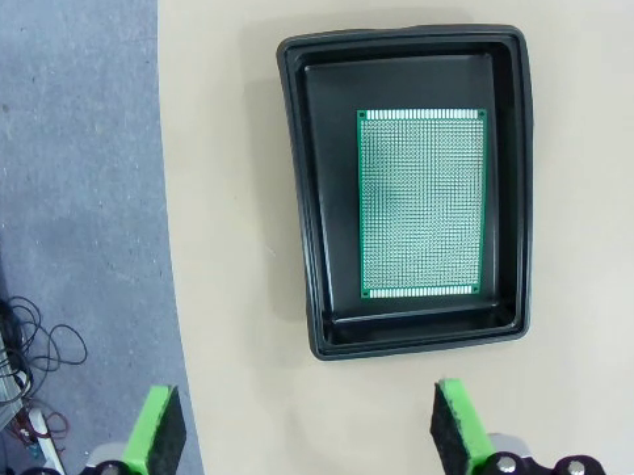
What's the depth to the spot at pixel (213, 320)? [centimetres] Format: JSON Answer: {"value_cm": 31}
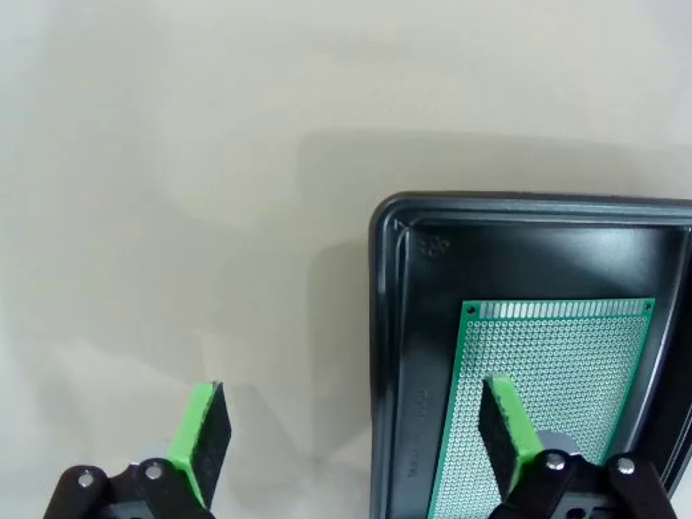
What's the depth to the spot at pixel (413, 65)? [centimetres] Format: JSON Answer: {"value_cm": 13}
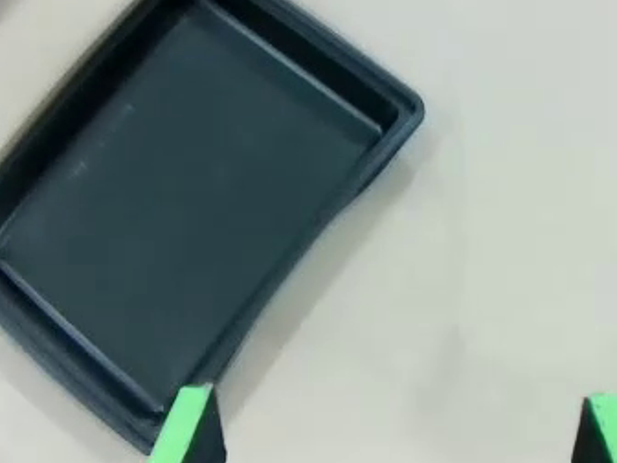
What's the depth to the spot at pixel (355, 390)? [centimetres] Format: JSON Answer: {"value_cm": 28}
